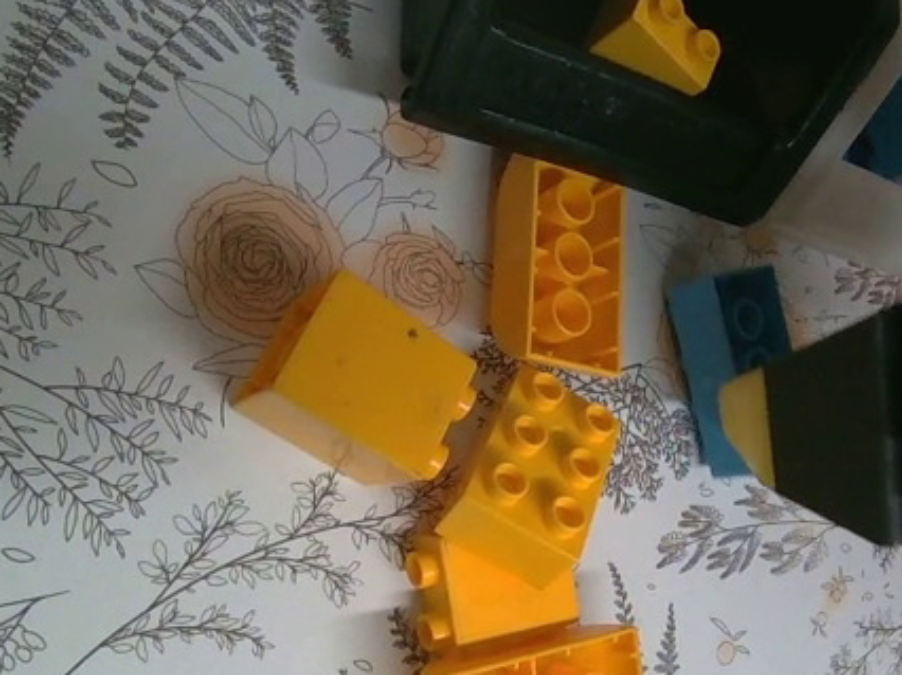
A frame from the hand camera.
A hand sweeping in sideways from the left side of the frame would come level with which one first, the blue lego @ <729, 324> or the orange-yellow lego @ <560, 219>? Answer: the orange-yellow lego
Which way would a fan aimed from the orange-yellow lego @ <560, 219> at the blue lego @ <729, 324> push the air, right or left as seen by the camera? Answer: right
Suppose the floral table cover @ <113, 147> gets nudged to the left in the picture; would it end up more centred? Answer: no
